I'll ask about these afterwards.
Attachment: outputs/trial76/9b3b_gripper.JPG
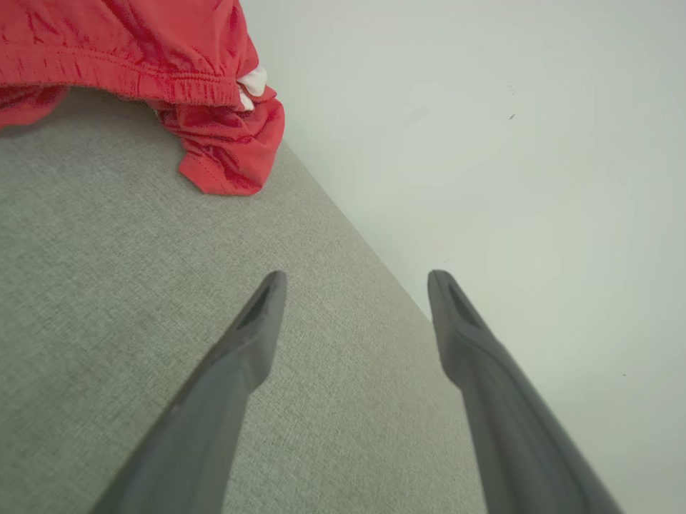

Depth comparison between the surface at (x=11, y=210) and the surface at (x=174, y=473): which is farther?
the surface at (x=11, y=210)
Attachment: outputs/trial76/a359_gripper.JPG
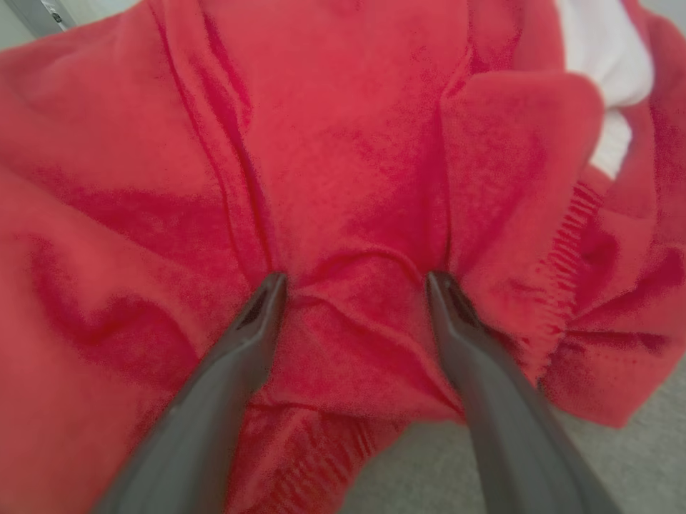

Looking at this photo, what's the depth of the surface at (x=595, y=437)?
7.8 centimetres
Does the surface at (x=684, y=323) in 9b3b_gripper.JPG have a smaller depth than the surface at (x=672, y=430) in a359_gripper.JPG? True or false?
false
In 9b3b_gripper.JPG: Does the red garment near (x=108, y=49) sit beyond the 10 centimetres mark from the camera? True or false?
true
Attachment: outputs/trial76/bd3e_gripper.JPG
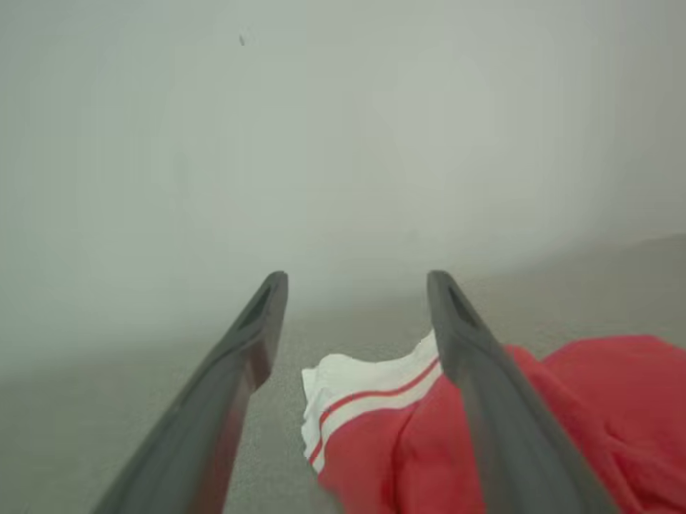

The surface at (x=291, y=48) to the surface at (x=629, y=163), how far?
53.4 centimetres
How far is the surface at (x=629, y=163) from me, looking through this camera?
51.6 centimetres
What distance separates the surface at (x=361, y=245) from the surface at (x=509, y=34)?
30.7 centimetres
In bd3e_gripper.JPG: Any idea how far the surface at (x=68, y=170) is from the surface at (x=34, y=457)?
27.4 centimetres
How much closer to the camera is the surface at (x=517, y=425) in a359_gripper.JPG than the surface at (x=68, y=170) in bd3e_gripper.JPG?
29.0 centimetres
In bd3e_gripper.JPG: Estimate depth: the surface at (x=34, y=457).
20.7 centimetres
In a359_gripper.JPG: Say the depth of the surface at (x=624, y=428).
7.9 centimetres
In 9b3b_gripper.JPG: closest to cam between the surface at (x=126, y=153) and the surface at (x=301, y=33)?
the surface at (x=126, y=153)
